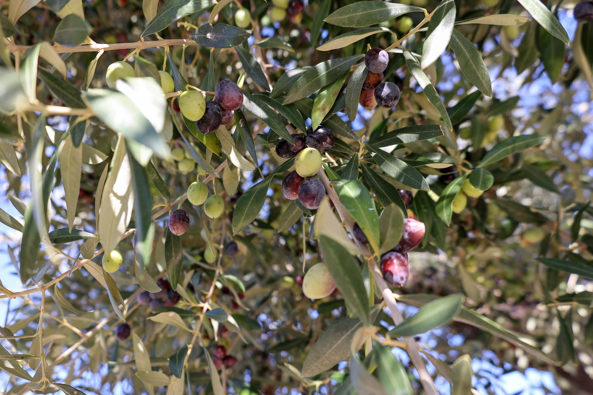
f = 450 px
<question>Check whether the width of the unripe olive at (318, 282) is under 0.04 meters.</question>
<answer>yes</answer>
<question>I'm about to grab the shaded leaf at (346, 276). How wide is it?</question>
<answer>0.012 meters</answer>
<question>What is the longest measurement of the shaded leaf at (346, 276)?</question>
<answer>0.045 meters</answer>
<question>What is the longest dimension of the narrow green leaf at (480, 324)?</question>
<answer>0.085 meters</answer>
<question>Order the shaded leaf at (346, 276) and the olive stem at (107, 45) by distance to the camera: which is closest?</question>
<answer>the shaded leaf</answer>
